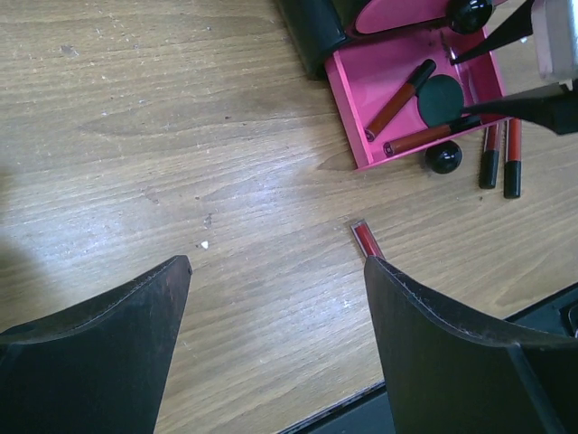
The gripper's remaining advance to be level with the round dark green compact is 22 centimetres.
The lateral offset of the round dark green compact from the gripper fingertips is 15 centimetres right.
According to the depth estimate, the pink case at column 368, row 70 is 31 centimetres from the camera.
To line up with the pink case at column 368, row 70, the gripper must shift right.
